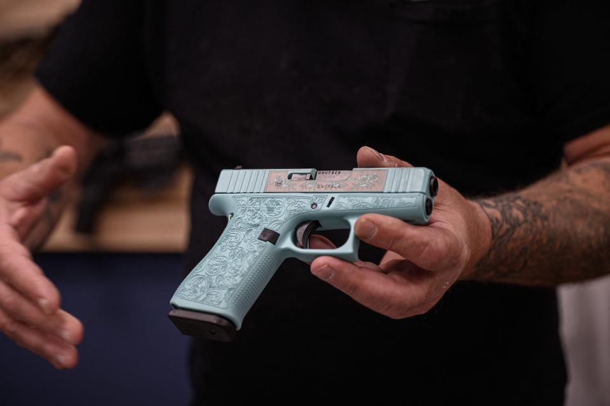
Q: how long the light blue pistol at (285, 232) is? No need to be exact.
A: The maximum extent of the light blue pistol at (285, 232) is roughly 20 cm.
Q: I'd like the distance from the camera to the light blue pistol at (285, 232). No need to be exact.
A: The estimated depth of the light blue pistol at (285, 232) from the camera is 56 cm.
